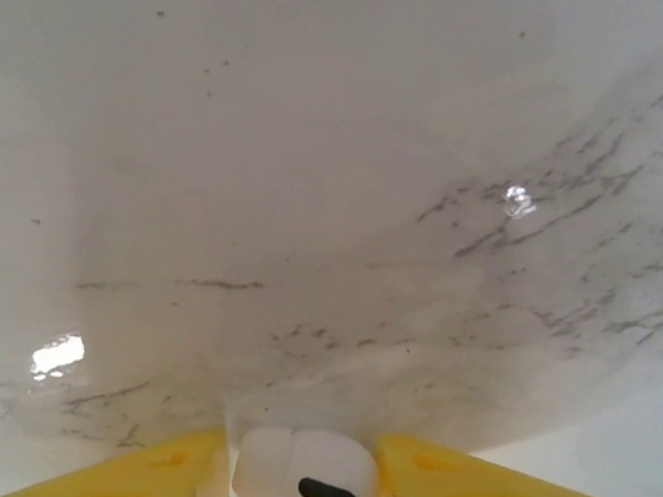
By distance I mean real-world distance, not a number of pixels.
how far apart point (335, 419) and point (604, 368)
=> My estimate is 0.044 meters.
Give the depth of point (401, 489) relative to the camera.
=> Maybe 0.073 meters.
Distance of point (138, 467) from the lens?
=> Somewhere near 0.075 meters.
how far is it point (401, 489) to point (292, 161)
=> Around 0.044 meters.
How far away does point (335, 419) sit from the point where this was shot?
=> Around 0.092 meters.
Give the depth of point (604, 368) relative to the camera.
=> Its depth is about 0.094 meters.
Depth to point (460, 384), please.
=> 0.092 meters from the camera.
